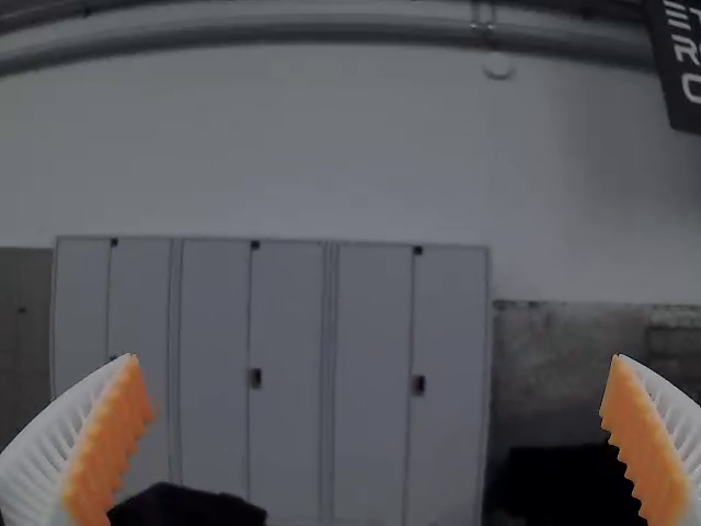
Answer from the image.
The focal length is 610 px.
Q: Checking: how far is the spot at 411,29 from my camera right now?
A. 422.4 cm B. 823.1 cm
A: A.
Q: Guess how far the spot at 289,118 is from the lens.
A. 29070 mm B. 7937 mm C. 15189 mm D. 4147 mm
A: D.
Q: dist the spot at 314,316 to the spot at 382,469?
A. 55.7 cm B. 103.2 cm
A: B.
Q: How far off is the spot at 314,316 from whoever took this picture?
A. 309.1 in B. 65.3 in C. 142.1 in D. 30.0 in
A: C.
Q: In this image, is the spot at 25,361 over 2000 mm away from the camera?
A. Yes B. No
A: A.
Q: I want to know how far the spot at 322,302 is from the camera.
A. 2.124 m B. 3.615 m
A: B.
